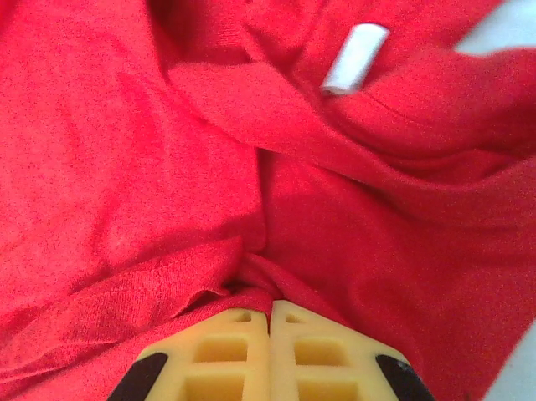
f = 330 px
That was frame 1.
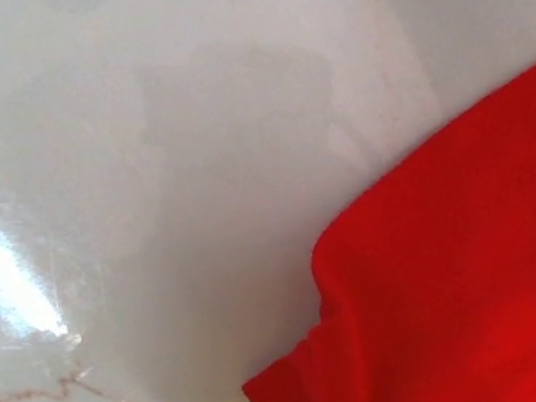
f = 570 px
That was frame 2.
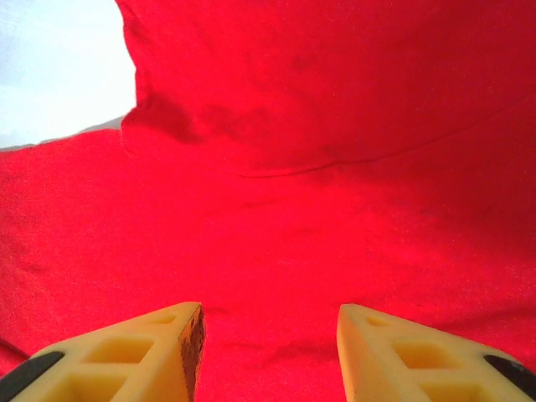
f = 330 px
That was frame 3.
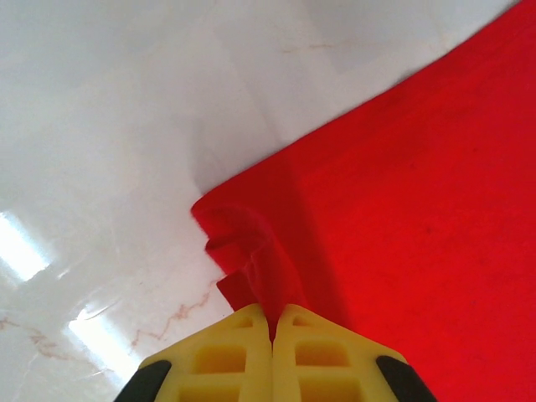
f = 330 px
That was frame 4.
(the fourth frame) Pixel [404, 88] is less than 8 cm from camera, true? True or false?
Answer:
False
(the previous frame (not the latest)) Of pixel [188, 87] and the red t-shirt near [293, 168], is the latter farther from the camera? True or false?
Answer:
False
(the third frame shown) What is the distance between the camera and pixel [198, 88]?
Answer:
17.3 cm
